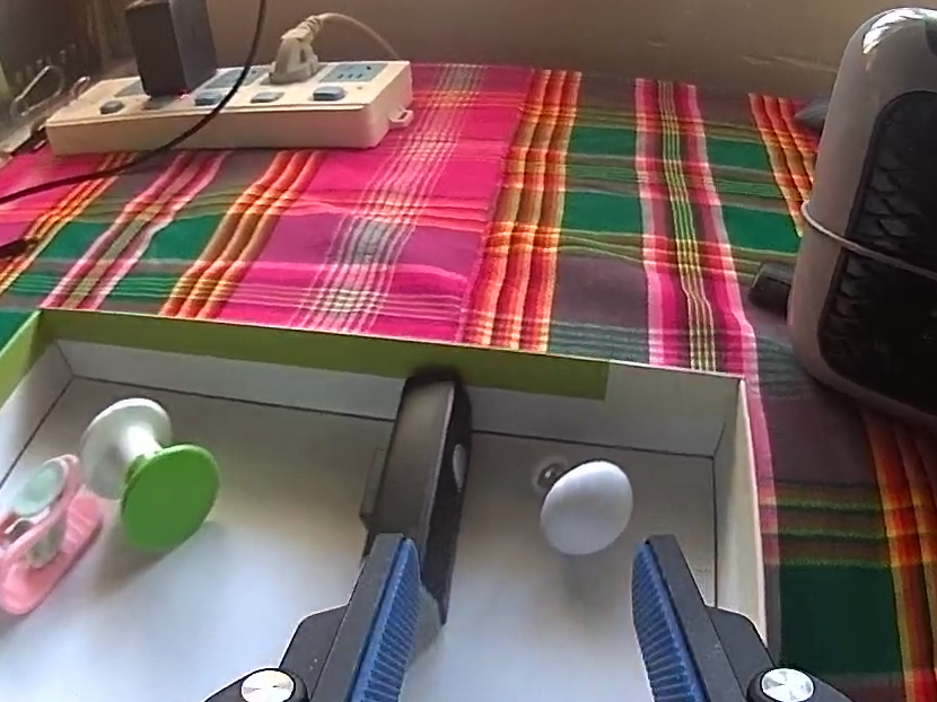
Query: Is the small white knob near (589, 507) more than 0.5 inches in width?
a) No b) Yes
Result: b
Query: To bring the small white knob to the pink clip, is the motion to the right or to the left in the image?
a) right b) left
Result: b
